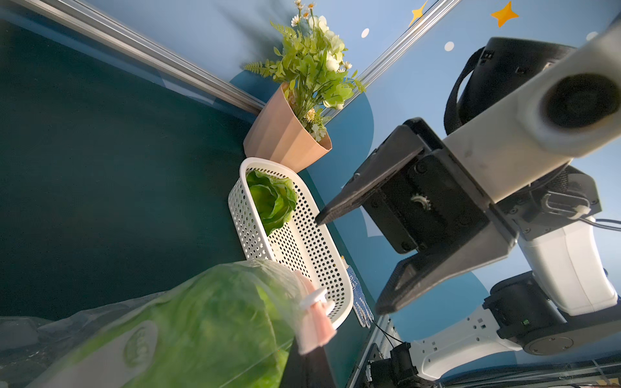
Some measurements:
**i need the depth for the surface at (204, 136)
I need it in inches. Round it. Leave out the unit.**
19

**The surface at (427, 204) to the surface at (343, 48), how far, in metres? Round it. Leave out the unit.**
0.45

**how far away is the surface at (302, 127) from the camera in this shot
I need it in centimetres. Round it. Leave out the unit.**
47

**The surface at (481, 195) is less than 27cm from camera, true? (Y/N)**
Y

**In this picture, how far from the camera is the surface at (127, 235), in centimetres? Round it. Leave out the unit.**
28

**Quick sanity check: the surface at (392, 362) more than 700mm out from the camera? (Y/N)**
N

